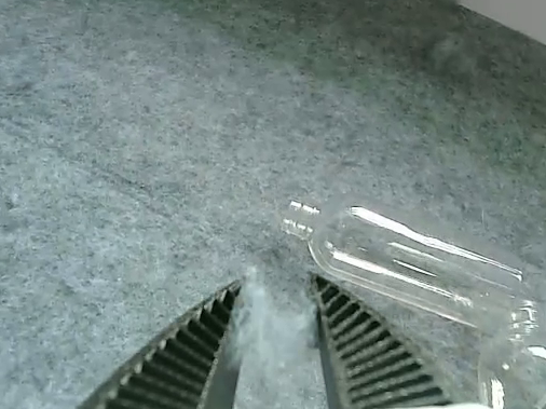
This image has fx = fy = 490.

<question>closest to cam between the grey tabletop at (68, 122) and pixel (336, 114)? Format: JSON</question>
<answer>{"estimate": "grey tabletop at (68, 122)"}</answer>
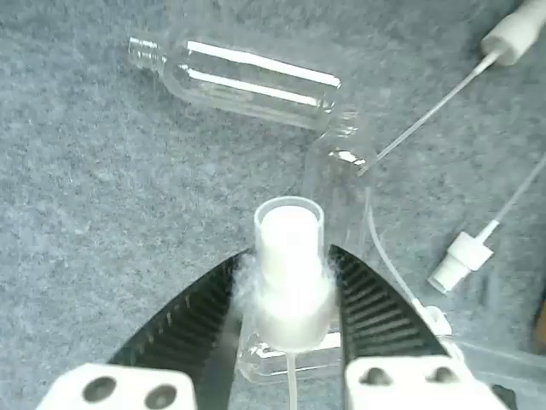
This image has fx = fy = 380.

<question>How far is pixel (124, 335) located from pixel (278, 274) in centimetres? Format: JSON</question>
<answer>{"estimate_cm": 20.0}</answer>
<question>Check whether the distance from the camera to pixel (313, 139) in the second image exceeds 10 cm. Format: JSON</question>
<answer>{"estimate": true}</answer>
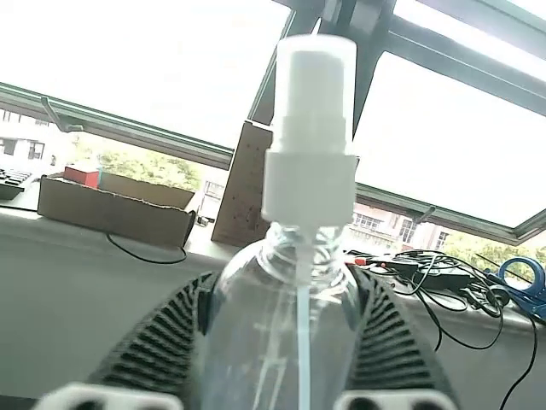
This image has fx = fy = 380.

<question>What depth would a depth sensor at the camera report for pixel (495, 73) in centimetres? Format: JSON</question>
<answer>{"estimate_cm": 66.1}</answer>
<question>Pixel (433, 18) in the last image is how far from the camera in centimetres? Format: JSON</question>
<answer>{"estimate_cm": 61.9}</answer>
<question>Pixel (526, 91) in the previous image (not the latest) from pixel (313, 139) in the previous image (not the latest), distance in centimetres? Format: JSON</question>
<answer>{"estimate_cm": 13.7}</answer>
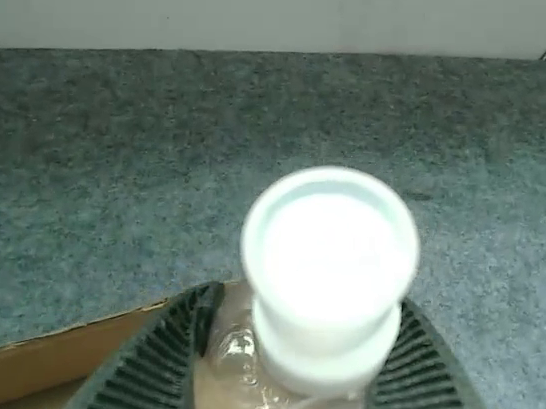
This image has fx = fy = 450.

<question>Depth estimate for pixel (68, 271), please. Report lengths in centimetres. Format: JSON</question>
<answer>{"estimate_cm": 21.3}</answer>
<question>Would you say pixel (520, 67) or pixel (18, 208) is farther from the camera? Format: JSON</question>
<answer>{"estimate": "pixel (520, 67)"}</answer>
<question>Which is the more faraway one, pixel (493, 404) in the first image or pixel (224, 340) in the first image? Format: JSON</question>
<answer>{"estimate": "pixel (493, 404) in the first image"}</answer>
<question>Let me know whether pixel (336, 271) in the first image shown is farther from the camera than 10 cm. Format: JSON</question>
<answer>{"estimate": true}</answer>
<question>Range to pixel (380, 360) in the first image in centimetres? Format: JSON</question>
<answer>{"estimate_cm": 9.2}</answer>
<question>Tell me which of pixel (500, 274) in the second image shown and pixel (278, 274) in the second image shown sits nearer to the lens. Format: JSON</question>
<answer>{"estimate": "pixel (278, 274) in the second image shown"}</answer>
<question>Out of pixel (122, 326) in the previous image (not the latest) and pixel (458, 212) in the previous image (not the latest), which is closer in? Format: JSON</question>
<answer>{"estimate": "pixel (122, 326) in the previous image (not the latest)"}</answer>
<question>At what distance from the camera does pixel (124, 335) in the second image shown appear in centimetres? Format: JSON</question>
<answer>{"estimate_cm": 26.4}</answer>
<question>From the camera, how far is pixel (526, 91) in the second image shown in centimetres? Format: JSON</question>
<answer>{"estimate_cm": 24.3}</answer>
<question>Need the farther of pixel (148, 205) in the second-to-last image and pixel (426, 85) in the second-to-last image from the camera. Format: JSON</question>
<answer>{"estimate": "pixel (426, 85) in the second-to-last image"}</answer>
